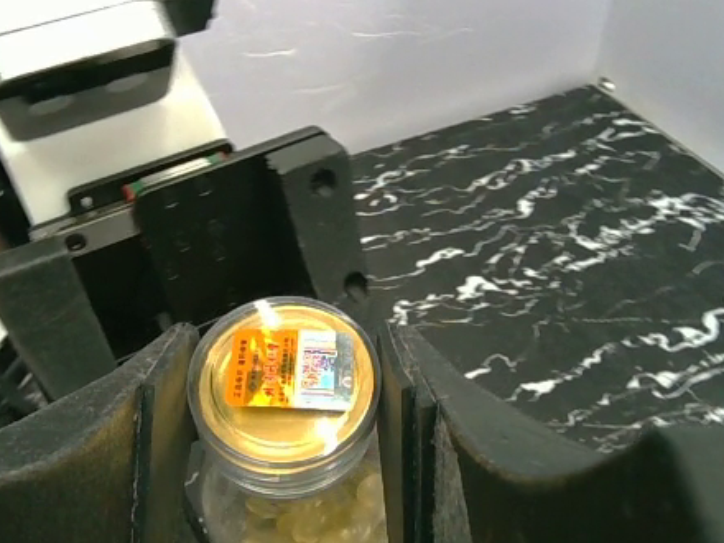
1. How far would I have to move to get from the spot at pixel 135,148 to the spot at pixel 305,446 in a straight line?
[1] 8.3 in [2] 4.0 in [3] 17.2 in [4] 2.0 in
[2] 4.0 in
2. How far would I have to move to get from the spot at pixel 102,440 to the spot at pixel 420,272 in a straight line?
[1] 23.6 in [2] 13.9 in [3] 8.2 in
[1] 23.6 in
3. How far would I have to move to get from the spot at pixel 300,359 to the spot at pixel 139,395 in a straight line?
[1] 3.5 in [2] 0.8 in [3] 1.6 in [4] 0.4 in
[3] 1.6 in
